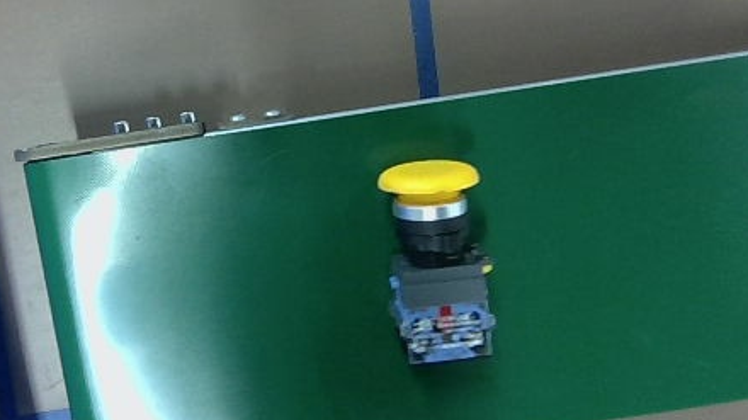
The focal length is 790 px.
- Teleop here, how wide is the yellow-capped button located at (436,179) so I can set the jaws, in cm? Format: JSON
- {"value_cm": 1.9}
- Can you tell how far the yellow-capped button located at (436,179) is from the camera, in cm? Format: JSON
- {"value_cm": 32.2}
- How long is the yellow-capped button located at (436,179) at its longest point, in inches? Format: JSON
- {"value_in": 1.6}
